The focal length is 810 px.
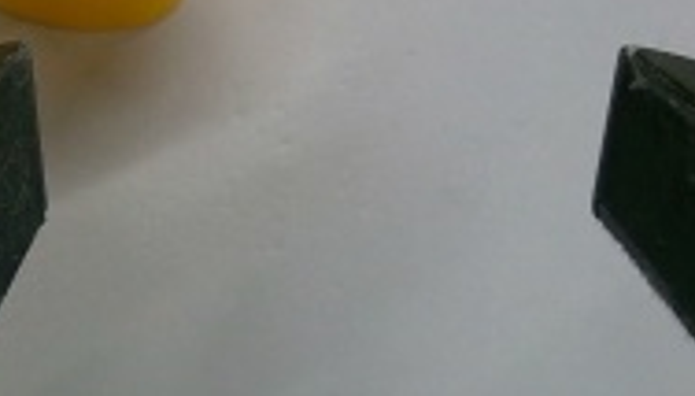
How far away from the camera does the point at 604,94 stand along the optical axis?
0.21 meters

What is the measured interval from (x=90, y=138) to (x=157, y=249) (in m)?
0.03

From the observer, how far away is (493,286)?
178 millimetres

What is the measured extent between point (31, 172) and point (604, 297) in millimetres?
128

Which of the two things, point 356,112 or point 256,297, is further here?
point 356,112

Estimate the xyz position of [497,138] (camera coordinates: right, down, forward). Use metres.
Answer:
(0.035, -0.014, 0.194)

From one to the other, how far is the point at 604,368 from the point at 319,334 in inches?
2.37

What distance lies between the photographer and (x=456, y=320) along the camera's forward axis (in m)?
0.17

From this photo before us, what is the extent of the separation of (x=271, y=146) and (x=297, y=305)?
0.04 m

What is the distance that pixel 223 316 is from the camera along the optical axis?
0.529 feet

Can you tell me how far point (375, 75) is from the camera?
19.3 centimetres

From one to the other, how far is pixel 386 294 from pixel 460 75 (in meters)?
0.06

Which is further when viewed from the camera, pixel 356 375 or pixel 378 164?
pixel 378 164

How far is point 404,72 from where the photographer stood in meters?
0.20

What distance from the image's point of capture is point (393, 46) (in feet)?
0.65

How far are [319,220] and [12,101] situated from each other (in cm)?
8.8

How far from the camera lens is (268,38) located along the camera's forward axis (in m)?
0.19

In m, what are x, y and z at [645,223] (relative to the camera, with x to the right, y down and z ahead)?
(0.036, 0.003, 0.102)

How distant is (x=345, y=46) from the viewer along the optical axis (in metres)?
0.19

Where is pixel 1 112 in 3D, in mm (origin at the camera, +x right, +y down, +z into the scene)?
(-41, -10, 92)

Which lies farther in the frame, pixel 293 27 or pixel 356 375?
pixel 293 27
